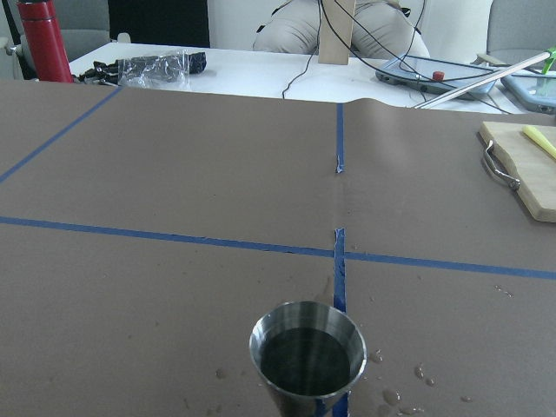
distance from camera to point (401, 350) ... 301 millimetres
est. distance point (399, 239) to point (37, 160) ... 456 millimetres
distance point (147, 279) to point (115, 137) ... 303 millimetres
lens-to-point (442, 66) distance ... 1157 millimetres
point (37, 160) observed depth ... 519 millimetres
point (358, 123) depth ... 641 millimetres
